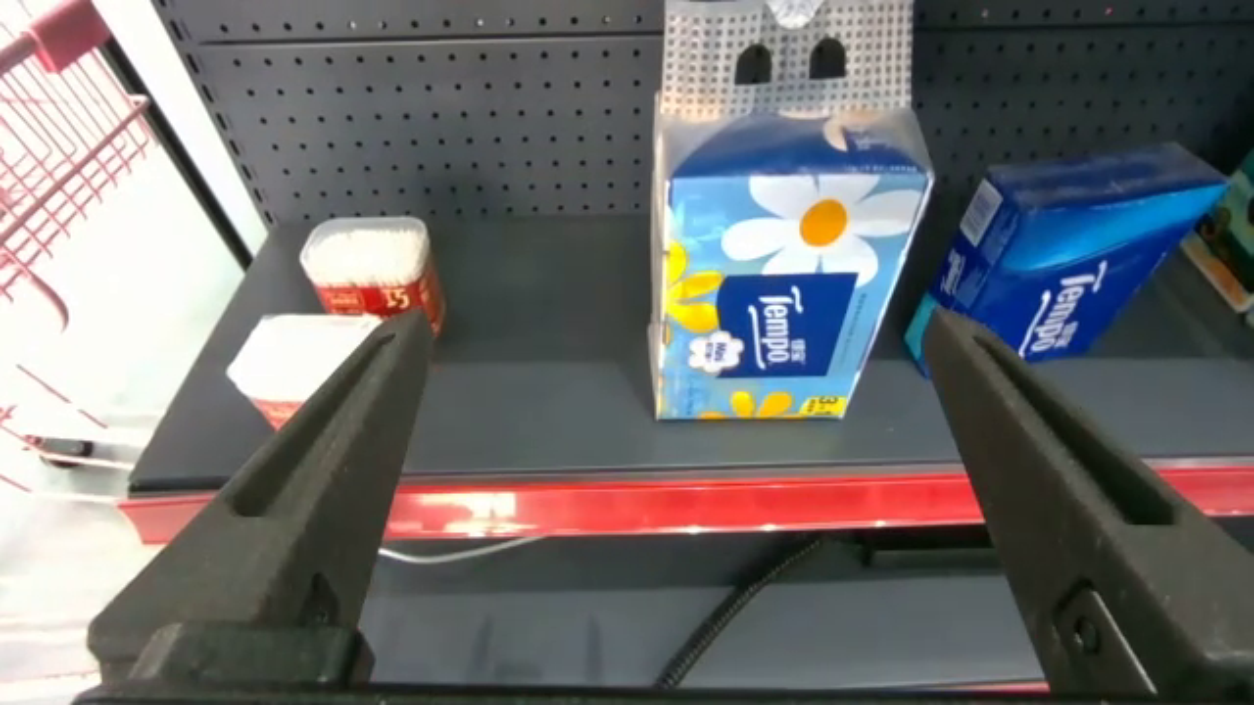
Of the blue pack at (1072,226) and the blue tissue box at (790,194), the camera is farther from the blue pack.
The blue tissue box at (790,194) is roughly 5.4 inches across.
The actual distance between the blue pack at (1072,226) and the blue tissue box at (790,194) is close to 8.0 inches.
